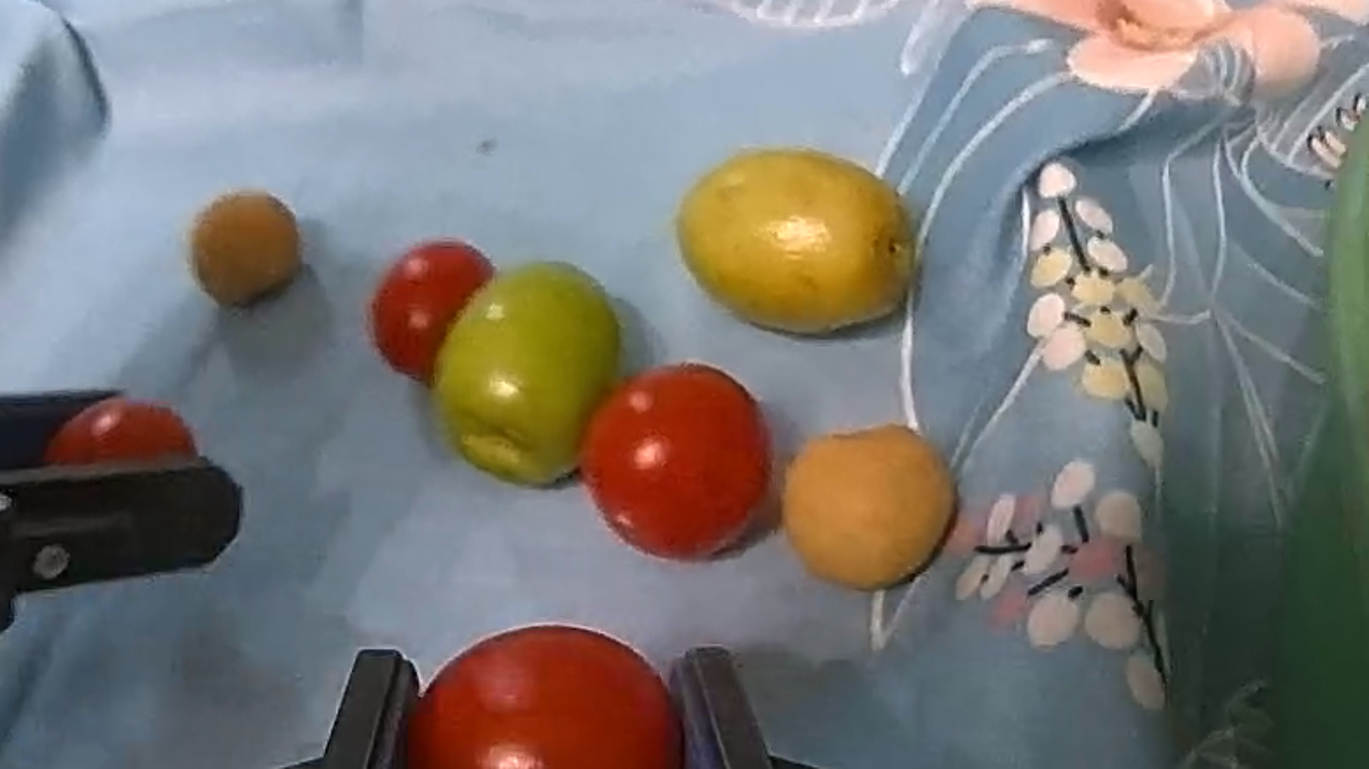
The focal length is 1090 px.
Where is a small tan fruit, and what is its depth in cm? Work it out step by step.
Position in the image: (866, 500)
Opposite edges: (782, 523), (954, 495)
Size in the image = sqrt((954 - 782)^2 + (523 - 495)^2) = 174 px
Actual size: about 2.7 cm
Distance = focal length * actual size / size in the image = 1090 * 2.7 / 174 = 16.9 cm
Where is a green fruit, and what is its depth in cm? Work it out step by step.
Position in the image: (525, 365)
Opposite edges: (479, 466), (574, 267)
Size in the image = sqrt((574 - 479)^2 + (466 - 267)^2) = 221 px
Actual size: about 3.9 cm
Distance = focal length * actual size / size in the image = 1090 * 3.9 / 221 = 19.2 cm
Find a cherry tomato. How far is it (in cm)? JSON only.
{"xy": [544, 738], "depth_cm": 10.1}
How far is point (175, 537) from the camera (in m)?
0.16
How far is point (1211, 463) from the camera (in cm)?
14.9
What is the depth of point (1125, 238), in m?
0.17
